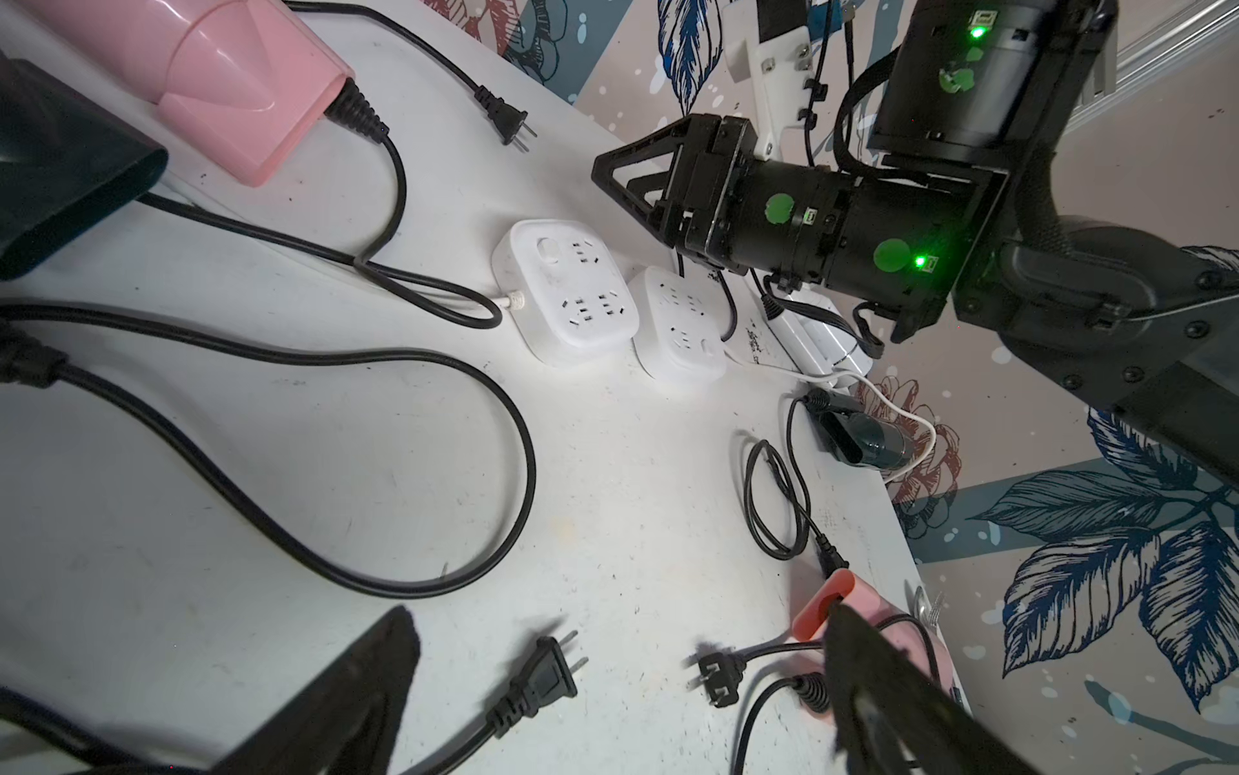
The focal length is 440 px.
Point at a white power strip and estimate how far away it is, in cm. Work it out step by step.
Pixel: (552, 262)
Edges: (530, 220), (596, 356)
Apparent span = sqrt((596 - 530)^2 + (356 - 220)^2) = 151 px
Real span ≈ 10.0 cm
Distance from the camera = focal length * real span / apparent span = 440 * 10.0 / 151 = 29.1 cm
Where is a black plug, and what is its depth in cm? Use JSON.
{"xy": [720, 666], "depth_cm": 28.2}
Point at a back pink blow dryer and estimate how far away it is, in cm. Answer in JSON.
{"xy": [234, 68], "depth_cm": 18.6}
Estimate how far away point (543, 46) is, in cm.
43.9
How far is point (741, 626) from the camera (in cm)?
33.1
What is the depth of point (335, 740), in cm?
6.9
